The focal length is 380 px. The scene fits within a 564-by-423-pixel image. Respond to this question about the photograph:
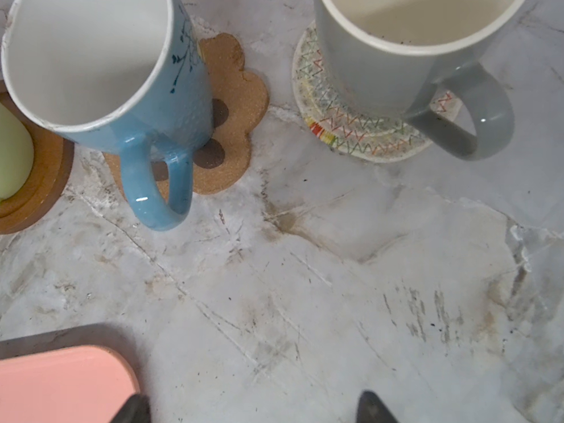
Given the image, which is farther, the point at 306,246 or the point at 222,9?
the point at 222,9

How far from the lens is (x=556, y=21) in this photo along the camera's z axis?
0.241 m

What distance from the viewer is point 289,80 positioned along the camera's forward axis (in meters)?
0.256

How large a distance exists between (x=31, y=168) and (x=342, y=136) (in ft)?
0.713

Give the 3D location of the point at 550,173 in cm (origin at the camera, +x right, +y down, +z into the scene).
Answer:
(15.2, -2.1, 23.1)

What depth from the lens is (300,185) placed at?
247 millimetres

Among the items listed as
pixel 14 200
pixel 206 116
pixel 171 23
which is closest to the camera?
pixel 171 23

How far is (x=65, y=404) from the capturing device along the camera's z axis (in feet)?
0.800

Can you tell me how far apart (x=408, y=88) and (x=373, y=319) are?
12.5cm

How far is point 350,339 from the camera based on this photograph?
0.232 meters

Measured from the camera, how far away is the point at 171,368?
0.242m

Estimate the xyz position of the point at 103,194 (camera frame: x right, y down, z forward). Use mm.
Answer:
(-127, -12, 263)

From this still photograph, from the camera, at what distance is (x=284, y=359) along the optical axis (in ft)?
0.770

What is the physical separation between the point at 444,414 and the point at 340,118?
0.550 feet

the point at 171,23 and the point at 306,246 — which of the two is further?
the point at 306,246

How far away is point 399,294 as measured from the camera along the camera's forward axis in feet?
0.761

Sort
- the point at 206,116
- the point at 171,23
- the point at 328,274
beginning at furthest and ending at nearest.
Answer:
the point at 328,274 → the point at 206,116 → the point at 171,23

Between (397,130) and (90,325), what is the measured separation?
0.231 m

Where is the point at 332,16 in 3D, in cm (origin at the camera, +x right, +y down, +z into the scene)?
(1.9, -6.9, 14.5)

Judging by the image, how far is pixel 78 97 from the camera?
0.636ft

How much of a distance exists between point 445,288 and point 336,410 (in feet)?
0.297

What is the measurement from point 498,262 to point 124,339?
0.231m

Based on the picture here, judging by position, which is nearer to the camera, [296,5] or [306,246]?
[306,246]
